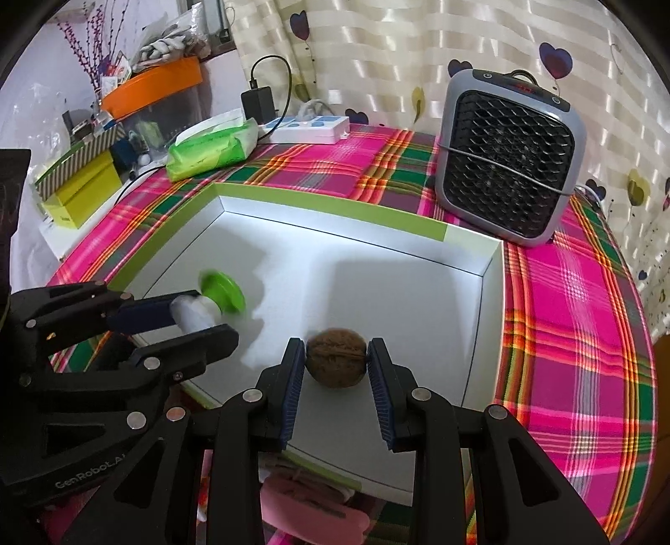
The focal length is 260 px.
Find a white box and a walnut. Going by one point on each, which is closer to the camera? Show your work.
White box: at (419, 302), depth ≈ 15.1 cm
Walnut: at (335, 362), depth ≈ 11.4 cm
Comparison: 11.4 < 15.1
Closer to the camera: walnut
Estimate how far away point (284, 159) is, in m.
0.299
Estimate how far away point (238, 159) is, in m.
0.297
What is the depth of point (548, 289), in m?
0.148
